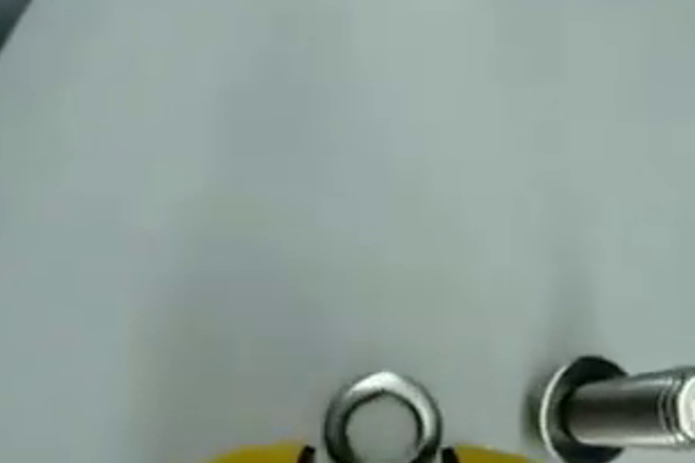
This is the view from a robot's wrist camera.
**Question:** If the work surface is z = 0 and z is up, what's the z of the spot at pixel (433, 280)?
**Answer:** around 0.0 centimetres

